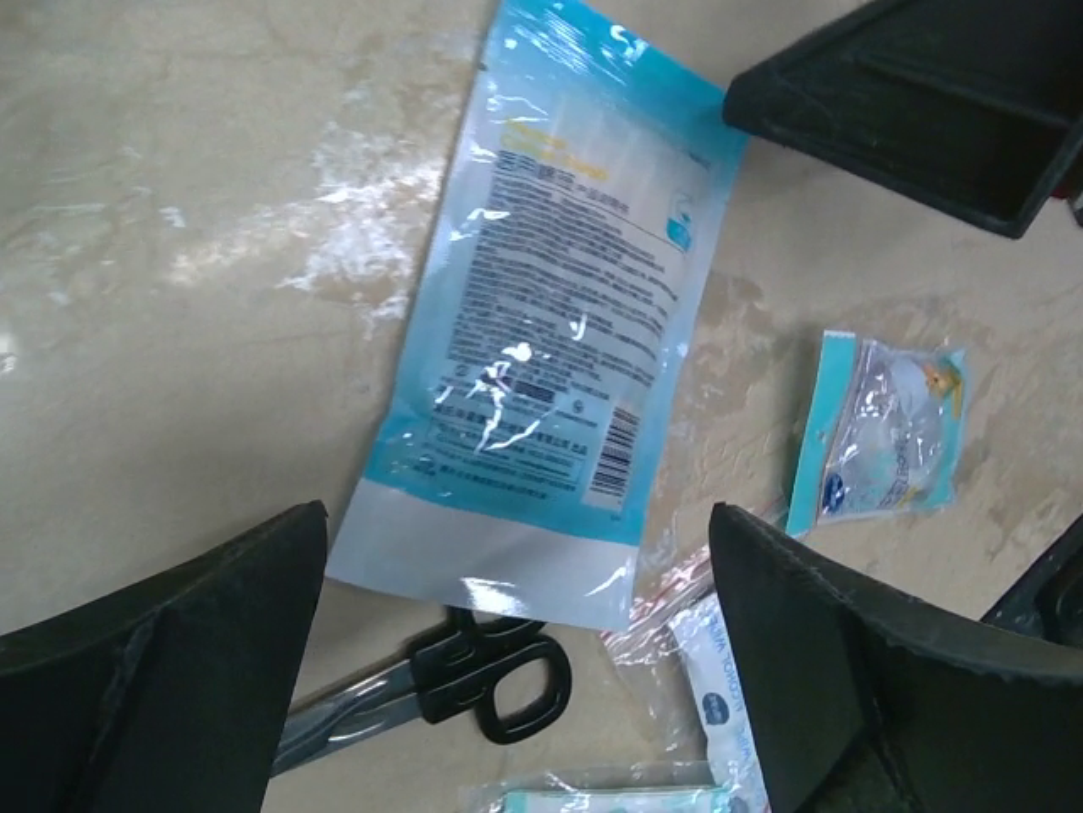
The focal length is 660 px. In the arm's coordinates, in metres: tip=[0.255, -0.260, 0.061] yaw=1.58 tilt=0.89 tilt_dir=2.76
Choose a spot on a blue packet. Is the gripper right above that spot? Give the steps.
Blue packet: at (501, 495)
Where the gripper would land: (466, 497)
Error right in the image ≈ 0.010 m
Error up in the image ≈ 0.000 m
Image right, in the arm's axes = (cos(yaw), sin(yaw)) = (cos(1.58), sin(1.58)) = (-0.009, 1.000)
Image up, in the arm's axes = (-sin(yaw), cos(yaw)) = (-1.000, -0.009)
Move = error right · image right + error up · image up = 0.010 · (-0.009, 1.000) + 0.000 · (-1.000, -0.009) = (0.000, 0.010) m
Target = tip + move = (0.255, -0.260) + (0.000, 0.010) = (0.255, -0.250) m
Length of the move = √(0.000² + 0.010²) = 0.010 m
Lined up (within 0.02 m)? 0.010 < 0.02, so yes
